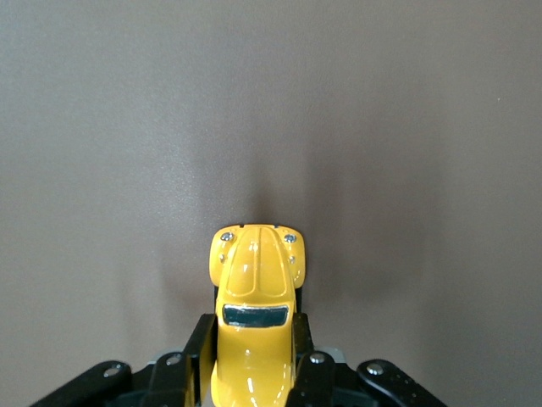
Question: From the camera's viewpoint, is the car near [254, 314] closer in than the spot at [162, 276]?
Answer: Yes.

